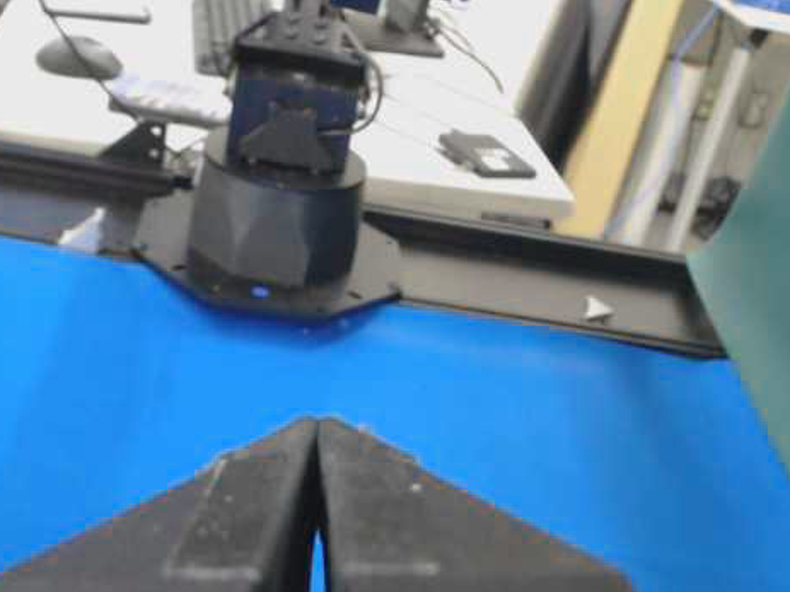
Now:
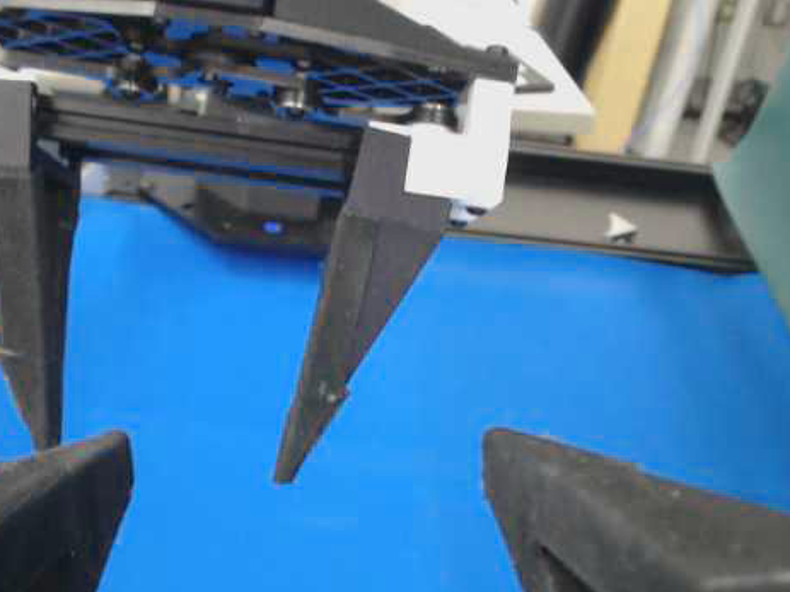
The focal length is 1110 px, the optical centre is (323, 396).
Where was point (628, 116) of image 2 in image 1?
[605, 206]
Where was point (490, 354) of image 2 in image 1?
[466, 424]
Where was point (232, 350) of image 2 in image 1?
[216, 409]
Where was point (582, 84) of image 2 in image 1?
[562, 173]
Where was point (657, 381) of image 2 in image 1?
[627, 459]
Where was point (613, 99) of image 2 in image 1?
[590, 190]
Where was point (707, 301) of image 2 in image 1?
[677, 384]
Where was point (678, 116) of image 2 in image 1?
[653, 208]
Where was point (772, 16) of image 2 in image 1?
[746, 117]
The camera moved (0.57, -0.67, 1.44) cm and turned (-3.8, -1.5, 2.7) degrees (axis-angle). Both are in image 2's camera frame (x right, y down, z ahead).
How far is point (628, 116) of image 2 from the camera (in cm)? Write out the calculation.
Match in image 1: (605, 206)
Lens distortion: small
Corrected for the turn = (605, 206) rotated by (3.8, 1.5, -2.7) degrees = (629, 114)
Parallax in y = 114 - 116 = -2 px, too small to triangulate
Depth by eye ≈ 264.6 cm
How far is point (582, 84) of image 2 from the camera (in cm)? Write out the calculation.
Match in image 1: (562, 173)
Lens distortion: small
Corrected for the turn = (562, 173) rotated by (3.8, 1.5, -2.7) degrees = (584, 82)
Parallax in x = 584 - 582 = 2 px, too small to triangulate
Depth by eye ≈ 261.1 cm
